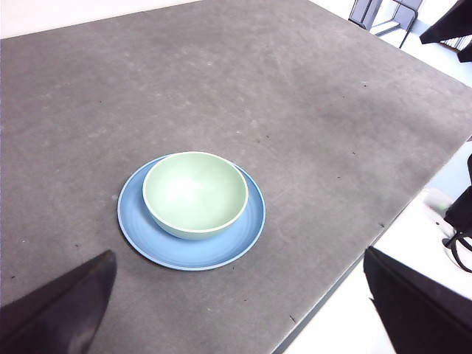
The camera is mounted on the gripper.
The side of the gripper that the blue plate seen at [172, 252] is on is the left.
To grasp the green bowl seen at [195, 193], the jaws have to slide left.
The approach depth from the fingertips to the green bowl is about 36.0 cm.
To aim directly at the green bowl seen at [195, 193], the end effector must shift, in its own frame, down.
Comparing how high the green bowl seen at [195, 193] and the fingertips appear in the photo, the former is higher.
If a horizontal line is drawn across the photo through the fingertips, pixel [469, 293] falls below it.
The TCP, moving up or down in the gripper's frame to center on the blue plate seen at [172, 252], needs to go 17.2 cm down.
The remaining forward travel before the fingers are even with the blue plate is 26.7 cm.
